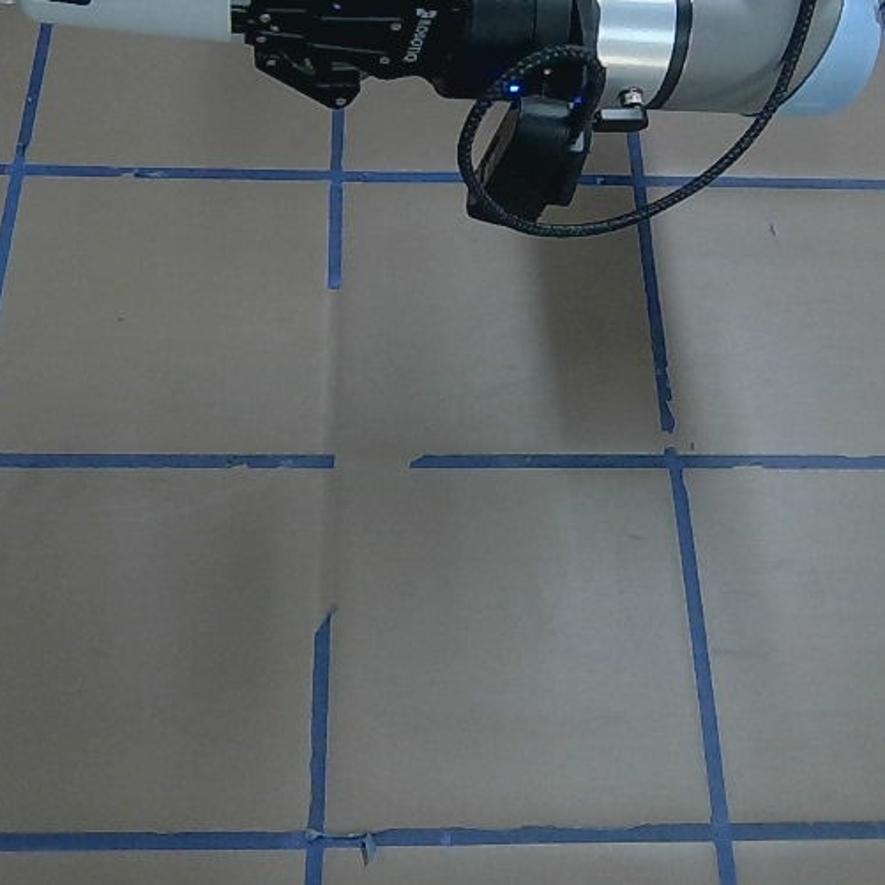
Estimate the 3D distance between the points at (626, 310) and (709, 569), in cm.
20.4
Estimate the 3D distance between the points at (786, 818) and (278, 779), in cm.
31.0
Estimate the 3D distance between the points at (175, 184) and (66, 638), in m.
0.348
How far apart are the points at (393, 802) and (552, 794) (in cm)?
9.7
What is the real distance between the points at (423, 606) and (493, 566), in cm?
5.5
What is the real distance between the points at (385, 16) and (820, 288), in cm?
52.5
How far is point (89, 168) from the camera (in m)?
0.964
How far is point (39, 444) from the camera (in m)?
0.849
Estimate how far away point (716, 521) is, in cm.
84.1
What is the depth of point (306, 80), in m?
0.588
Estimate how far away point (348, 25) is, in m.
0.544
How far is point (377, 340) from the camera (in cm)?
90.0
